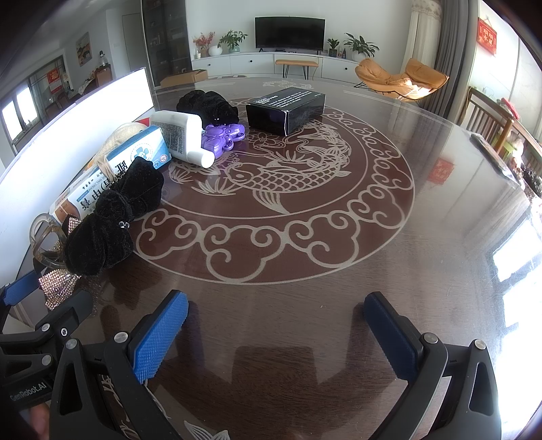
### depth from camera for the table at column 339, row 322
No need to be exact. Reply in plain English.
About 107 millimetres from the camera.

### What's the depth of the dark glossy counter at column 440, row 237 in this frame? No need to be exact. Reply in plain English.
The dark glossy counter at column 440, row 237 sits about 141 millimetres away.

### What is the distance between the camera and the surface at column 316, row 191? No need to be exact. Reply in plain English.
Depth: 169 millimetres.

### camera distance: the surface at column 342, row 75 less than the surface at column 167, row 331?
No.

